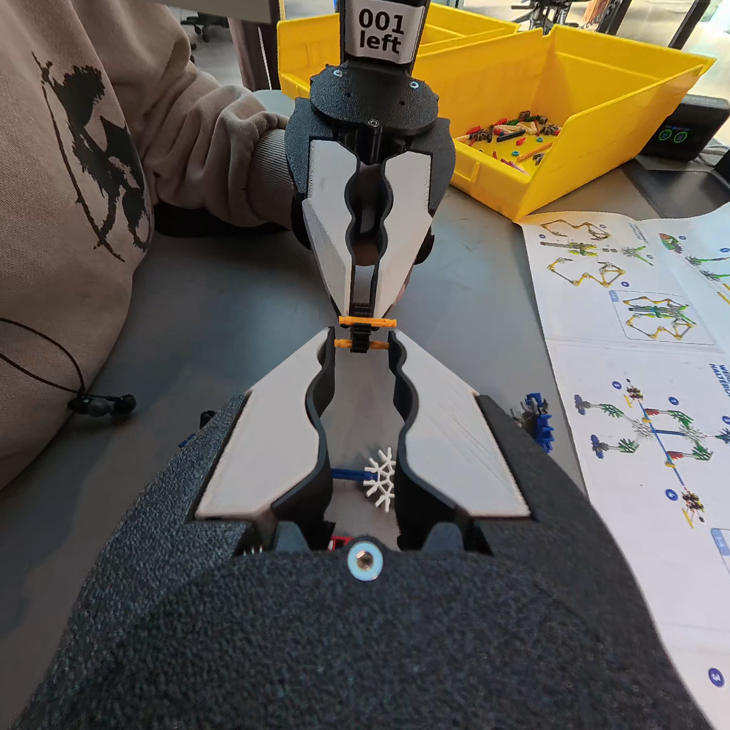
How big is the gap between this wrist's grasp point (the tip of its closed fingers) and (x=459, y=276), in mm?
188

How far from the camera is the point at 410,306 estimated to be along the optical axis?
27.7 centimetres

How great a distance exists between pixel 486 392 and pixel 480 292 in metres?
0.11

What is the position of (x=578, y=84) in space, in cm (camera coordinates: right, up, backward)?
(30.7, 40.4, -44.1)

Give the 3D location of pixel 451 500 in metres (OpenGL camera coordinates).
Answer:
(0.019, -0.029, -0.066)

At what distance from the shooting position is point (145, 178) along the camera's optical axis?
286 millimetres

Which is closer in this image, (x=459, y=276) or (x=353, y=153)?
(x=353, y=153)

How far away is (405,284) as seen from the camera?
151 millimetres

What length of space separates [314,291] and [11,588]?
0.27 m

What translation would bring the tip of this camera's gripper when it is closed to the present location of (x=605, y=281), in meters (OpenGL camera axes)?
(0.229, 0.065, -0.139)

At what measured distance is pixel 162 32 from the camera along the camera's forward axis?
0.25m

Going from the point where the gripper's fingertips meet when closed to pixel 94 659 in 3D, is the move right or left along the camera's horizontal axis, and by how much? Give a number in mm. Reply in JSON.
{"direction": "left", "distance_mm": 39}

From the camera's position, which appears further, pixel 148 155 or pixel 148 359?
pixel 148 155

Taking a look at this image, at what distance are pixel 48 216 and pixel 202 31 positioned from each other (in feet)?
16.89

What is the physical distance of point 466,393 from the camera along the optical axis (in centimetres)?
9.6

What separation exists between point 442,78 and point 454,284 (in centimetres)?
29.4

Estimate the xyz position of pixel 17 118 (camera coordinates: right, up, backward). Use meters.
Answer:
(-0.193, 0.137, -0.170)

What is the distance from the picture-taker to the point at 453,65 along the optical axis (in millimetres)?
379

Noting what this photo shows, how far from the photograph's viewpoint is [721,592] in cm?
16.3

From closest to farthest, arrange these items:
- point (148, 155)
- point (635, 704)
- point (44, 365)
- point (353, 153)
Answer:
point (635, 704) < point (353, 153) < point (44, 365) < point (148, 155)

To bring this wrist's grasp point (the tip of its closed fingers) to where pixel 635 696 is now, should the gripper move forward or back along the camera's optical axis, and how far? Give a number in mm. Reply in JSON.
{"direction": "back", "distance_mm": 114}

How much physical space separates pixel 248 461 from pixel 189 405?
0.18m

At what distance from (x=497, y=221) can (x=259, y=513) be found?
15.15 inches

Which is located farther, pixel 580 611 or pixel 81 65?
pixel 81 65

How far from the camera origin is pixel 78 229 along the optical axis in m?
0.21

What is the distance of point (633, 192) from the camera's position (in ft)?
1.26

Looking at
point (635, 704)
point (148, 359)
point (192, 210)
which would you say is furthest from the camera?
point (192, 210)
